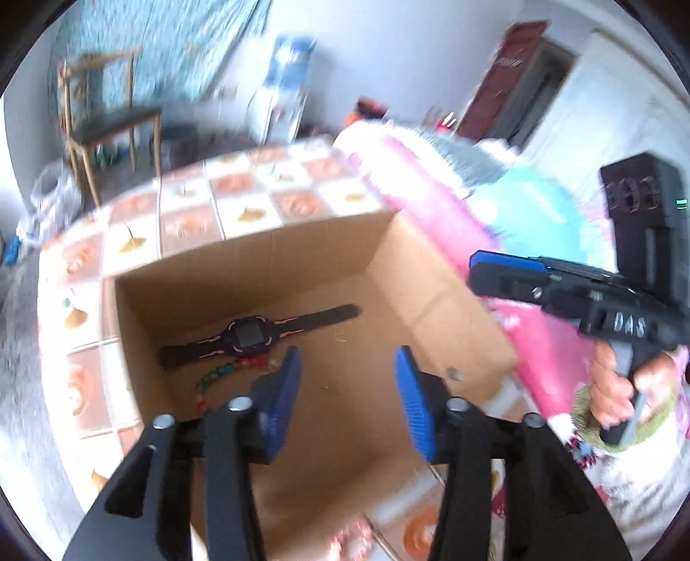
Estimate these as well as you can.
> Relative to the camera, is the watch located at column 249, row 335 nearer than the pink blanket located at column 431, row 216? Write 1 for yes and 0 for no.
1
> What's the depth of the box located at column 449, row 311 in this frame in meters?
0.295 metres.
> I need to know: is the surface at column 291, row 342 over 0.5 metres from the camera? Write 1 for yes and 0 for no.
0
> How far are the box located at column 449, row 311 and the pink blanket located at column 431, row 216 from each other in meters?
0.315 metres.
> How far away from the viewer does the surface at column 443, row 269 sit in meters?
0.296 metres.
